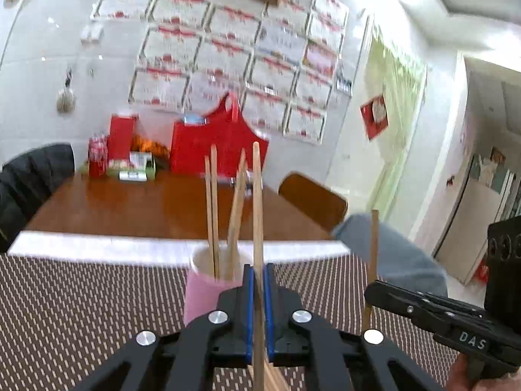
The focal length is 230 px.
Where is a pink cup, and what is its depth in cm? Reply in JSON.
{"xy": [202, 289], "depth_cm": 22.9}
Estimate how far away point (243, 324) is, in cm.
7.6
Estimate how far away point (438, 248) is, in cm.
276.0
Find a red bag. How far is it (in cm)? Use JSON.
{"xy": [226, 128], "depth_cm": 87.2}
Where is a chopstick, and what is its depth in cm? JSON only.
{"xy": [376, 220], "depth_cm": 15.7}
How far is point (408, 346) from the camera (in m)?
0.303
